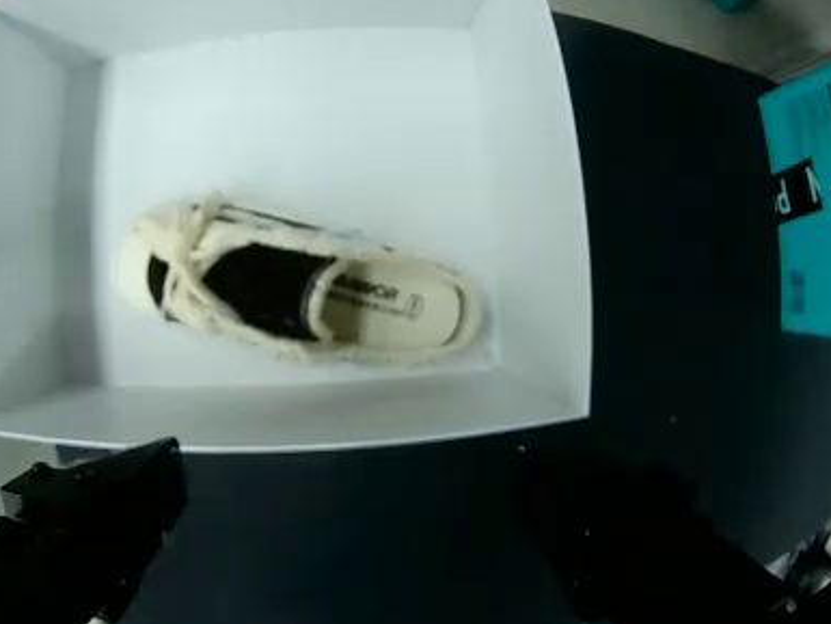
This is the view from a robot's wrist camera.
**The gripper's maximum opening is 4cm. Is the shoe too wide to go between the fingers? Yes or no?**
Yes

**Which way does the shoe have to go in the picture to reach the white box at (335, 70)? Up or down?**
Up

